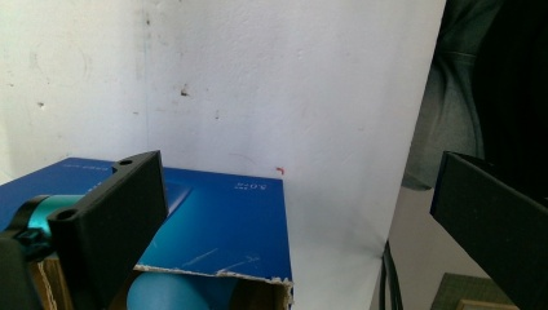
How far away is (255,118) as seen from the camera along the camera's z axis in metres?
0.308

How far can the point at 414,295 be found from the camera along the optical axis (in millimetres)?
1203

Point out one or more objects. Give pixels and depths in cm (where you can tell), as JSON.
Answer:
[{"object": "box", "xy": [220, 226], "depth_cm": 22.0}, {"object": "bottle", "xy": [175, 293]}]

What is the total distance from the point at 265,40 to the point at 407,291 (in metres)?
1.287

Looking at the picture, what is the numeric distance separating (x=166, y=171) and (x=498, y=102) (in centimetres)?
41.1

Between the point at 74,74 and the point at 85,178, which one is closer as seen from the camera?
the point at 85,178

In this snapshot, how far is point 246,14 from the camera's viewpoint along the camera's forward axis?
0.908 ft

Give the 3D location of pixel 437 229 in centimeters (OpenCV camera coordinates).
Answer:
(64.0, 29.1, 109.3)

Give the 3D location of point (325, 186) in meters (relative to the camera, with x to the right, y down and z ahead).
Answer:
(0.060, 0.037, 0.334)

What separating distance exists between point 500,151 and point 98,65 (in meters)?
0.495

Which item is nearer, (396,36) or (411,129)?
(396,36)

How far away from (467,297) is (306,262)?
1265mm

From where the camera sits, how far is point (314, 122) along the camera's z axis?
31.1 centimetres

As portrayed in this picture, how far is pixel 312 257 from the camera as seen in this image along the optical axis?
1.198 ft

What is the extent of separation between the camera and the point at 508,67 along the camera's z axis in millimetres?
336

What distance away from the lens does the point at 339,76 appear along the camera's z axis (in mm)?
297

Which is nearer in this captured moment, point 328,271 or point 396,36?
point 396,36

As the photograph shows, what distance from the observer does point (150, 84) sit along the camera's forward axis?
0.969ft
